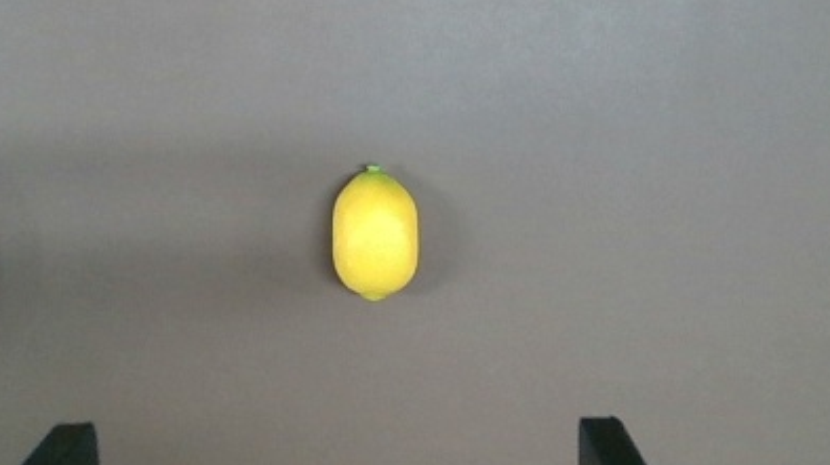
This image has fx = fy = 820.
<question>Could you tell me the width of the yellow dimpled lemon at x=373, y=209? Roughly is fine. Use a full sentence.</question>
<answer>A grasp on the yellow dimpled lemon at x=373, y=209 requires a jaw opening of about 6 cm.</answer>
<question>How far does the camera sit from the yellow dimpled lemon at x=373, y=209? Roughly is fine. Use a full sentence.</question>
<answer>The yellow dimpled lemon at x=373, y=209 sits 55 cm from the camera.</answer>
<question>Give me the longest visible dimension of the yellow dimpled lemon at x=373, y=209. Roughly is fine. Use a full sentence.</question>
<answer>Along its longest axis, the yellow dimpled lemon at x=373, y=209 measures 9 cm.</answer>
